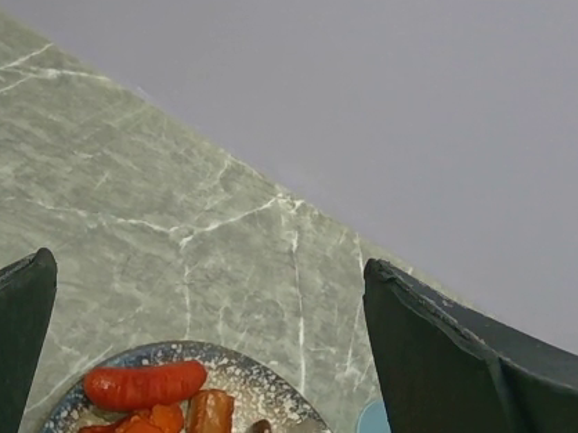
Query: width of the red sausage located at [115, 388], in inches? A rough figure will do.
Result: It measures about 1 inch.
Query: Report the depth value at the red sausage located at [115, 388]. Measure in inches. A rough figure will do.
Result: The red sausage located at [115, 388] sits about 14 inches away.
